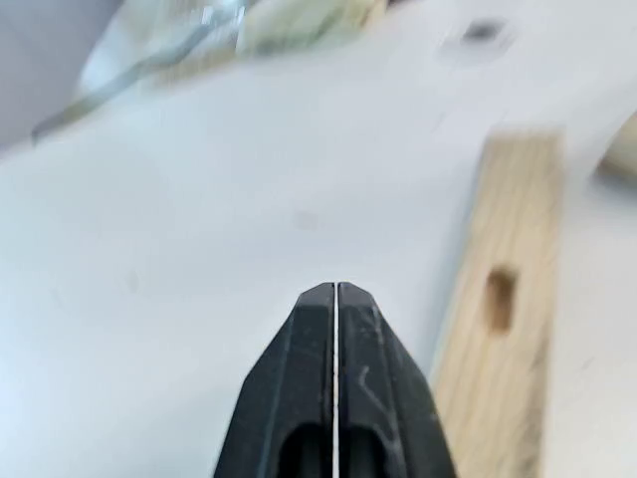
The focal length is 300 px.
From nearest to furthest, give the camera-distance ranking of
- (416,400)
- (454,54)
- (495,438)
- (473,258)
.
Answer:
(416,400) < (495,438) < (473,258) < (454,54)

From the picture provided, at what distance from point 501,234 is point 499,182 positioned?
3.5cm

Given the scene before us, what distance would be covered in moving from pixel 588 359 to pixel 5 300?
35.0 cm

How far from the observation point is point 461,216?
16.6 cm

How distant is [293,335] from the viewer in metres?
0.07

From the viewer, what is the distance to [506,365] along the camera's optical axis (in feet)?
0.38

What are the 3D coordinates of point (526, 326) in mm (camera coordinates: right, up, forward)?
(79, -26, 121)

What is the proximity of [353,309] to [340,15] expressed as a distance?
337 mm

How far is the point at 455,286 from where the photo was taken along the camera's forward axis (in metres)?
0.14

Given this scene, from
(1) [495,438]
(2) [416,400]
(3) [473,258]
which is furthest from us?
(3) [473,258]

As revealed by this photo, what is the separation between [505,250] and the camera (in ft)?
0.46

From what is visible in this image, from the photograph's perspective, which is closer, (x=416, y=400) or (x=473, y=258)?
(x=416, y=400)

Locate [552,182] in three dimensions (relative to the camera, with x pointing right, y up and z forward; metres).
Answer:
(0.117, 0.041, 0.157)

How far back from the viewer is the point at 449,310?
135 millimetres

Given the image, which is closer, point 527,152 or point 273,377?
point 273,377

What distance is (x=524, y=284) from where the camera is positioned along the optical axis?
13.1 cm

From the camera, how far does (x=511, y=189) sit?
160 millimetres

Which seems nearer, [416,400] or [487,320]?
[416,400]

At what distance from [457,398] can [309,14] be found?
1.169ft

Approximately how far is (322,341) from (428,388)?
0.94 inches

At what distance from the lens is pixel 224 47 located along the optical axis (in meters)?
0.36

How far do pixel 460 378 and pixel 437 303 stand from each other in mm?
36

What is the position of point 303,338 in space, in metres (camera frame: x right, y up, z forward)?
(-0.006, -0.018, 0.069)
